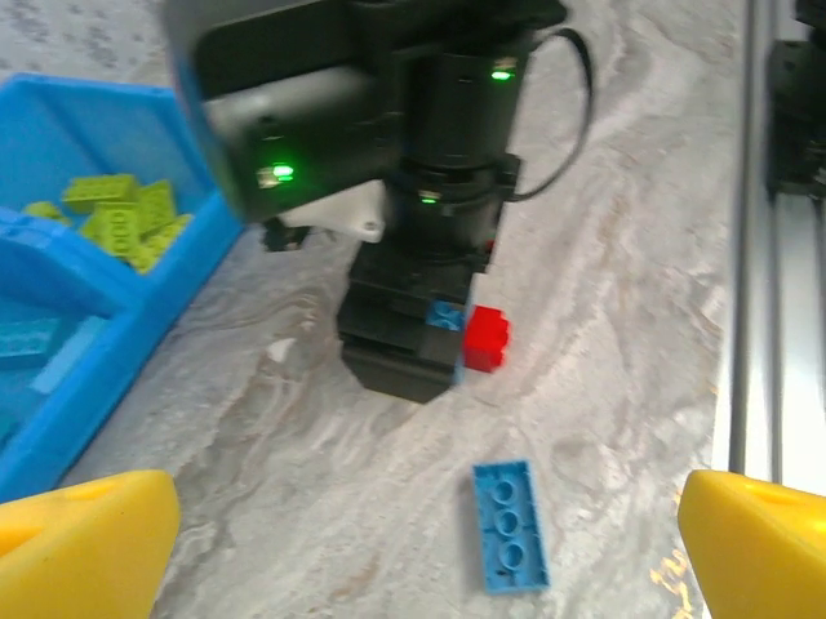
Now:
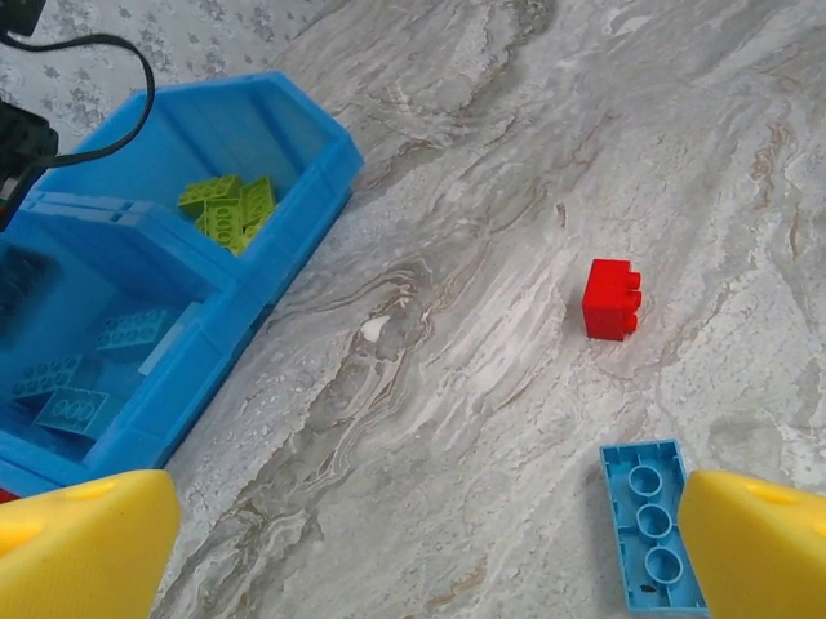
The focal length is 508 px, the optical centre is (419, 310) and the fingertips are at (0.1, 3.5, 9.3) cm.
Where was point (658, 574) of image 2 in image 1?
[509, 563]
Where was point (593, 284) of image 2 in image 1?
[472, 327]
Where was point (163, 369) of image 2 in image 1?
[66, 389]
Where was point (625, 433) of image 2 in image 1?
[491, 451]
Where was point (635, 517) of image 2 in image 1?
[495, 520]
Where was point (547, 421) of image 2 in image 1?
[431, 439]
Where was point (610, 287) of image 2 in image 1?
[486, 331]
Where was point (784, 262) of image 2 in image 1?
[614, 314]
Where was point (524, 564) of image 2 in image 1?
[409, 559]
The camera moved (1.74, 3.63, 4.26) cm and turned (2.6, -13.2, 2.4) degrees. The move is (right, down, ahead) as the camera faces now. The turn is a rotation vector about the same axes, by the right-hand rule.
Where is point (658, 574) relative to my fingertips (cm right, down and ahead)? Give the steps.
Match in image 1: (509, 563)
Lens distortion: small
With the camera's turn undone = (509, 563) rotated by (-2.6, 13.2, -2.4) degrees = (654, 606)
Disparity in y = 606 - 574 = 32 px
Pixels from centre = 606 - 310 = 296 px
Depth = (focal length * move down - pixels from centre * move ahead) / disparity = (508 * 3.63 - 296 * 4.26) / 32 = (1844.04 - 1260.96) / 32 = 583.08 / 32 = 18.2 cm
Right of the camera ≈ 8.7 cm
Down from the camera ≈ 9.7 cm
Offset = (right, down, depth) - fingertips = (8.7, 9.7, 18.2) - (0.1, 3.5, 9.3) = (8.6, 6.2, 8.9) cm
If I closed now, would that point be between the fingertips? no
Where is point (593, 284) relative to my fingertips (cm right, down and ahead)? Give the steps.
Match in image 1: (472, 327)
Lens distortion: small
With the camera's turn undone = (472, 327) rotated by (-2.6, 13.2, -2.4) degrees = (597, 347)
Disparity in y = 347 - 284 = 63 px
Pixels from centre = 347 - 310 = 37 px
Depth = (focal length * move down - pixels from centre * move ahead) / disparity = (508 * 3.63 - 37 * 4.26) / 63 = (1844.04 - 157.62) / 63 = 1686.42 / 63 = 26.8 cm
Right of the camera = (x - centre x) * depth / focal length = (593 - 419) * 26.8 / 508 = 9.2 cm
Down from the camera = (y - centre y) * depth / focal length = (284 - 310) * 26.8 / 508 = -1.4 cm
Offset = (right, down, depth) - fingertips = (9.2, -1.4, 26.8) - (0.1, 3.5, 9.3) = (9.1, -4.9, 17.5) cm
If I closed now, would that point be between the fingertips? no
